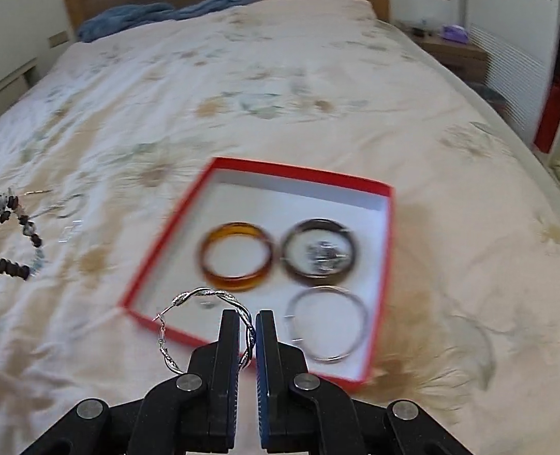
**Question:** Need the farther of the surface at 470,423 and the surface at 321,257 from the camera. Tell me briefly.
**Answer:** Looks like the surface at 321,257.

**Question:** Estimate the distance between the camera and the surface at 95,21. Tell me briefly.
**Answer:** Roughly 44.3in from the viewpoint.

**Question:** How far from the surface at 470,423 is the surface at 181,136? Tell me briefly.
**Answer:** Straight line: 20.7in.

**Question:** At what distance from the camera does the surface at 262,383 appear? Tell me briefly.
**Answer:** Close to 3.1in.

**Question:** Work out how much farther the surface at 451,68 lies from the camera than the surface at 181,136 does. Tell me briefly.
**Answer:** Just about 33.0in.

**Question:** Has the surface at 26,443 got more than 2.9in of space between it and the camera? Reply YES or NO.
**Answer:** YES

